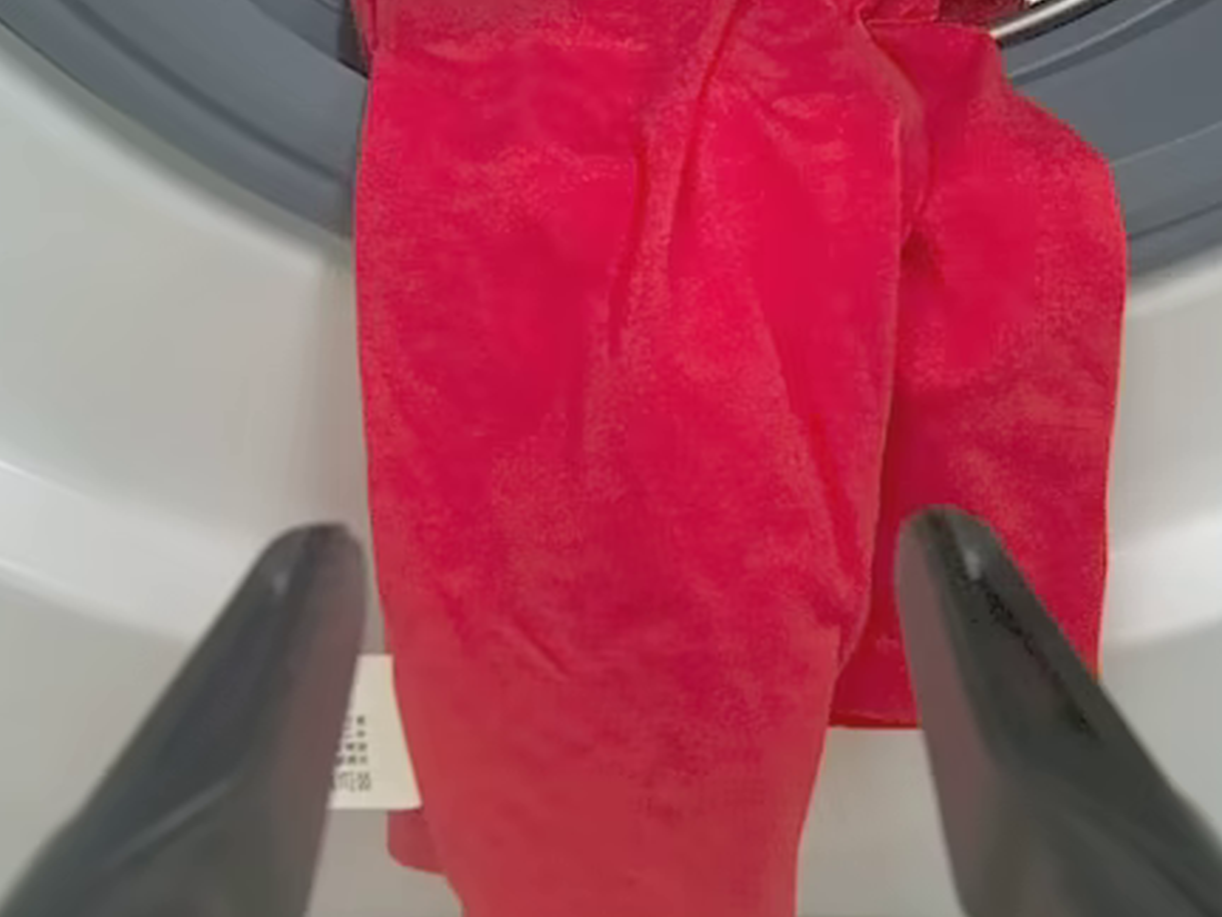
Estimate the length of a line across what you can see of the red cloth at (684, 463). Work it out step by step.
Physical size ≈ 11.5 cm
Opposite edges: (372, 485), (1109, 435)
Apparent size = sqrt((1109 - 372)^2 + (485 - 435)^2) = 739 px
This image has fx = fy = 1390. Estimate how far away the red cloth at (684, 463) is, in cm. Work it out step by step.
Distance = focal length * physical size / apparent size = 1390 * 11.5 / 739 = 21.6 cm
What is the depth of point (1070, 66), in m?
0.260
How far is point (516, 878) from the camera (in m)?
0.205
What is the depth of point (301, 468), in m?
0.244
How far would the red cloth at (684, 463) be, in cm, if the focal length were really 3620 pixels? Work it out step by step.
Distance = focal length * physical size / apparent size = 3620 * 11.5 / 739 = 56.3 cm
